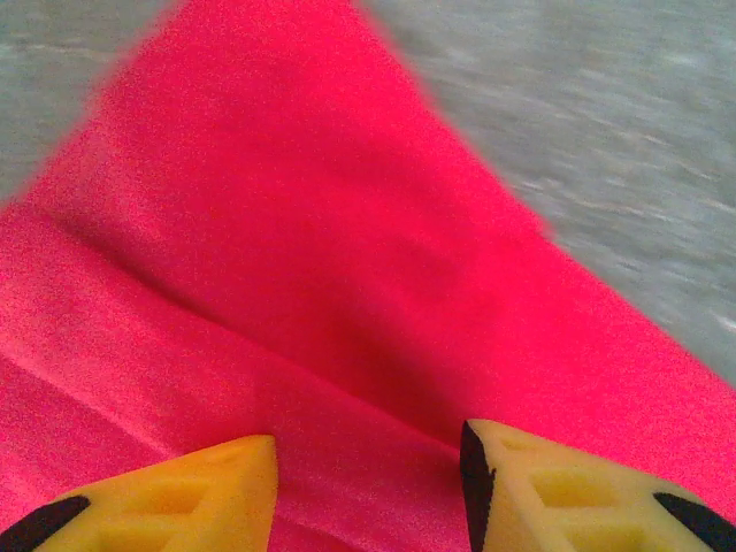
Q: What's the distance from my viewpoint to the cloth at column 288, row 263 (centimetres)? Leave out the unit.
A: 11
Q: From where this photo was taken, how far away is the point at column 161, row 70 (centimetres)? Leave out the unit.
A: 10
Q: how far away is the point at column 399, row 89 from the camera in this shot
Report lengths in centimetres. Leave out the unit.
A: 11
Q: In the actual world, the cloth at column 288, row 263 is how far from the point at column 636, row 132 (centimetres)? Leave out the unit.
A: 9
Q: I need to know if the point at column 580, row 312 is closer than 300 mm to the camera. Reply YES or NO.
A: YES
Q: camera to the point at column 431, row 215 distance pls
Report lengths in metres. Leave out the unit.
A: 0.11
